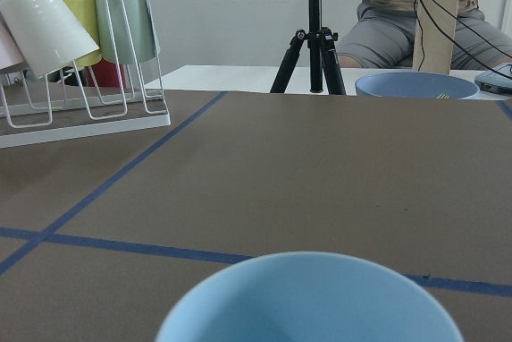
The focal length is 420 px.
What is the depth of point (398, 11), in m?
1.50
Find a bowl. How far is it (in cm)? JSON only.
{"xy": [390, 84], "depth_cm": 76.4}
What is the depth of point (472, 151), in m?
0.42
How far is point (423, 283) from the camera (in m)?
0.25
